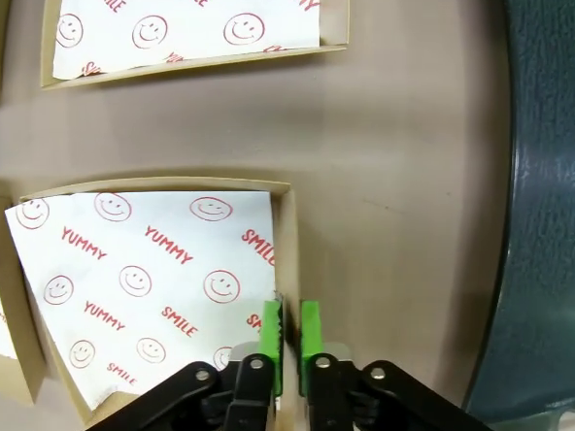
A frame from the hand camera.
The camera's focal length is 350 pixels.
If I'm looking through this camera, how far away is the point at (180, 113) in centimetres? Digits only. 15.2
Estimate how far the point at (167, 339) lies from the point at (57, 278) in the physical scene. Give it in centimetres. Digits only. 6.6
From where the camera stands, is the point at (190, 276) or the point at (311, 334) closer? point at (311, 334)
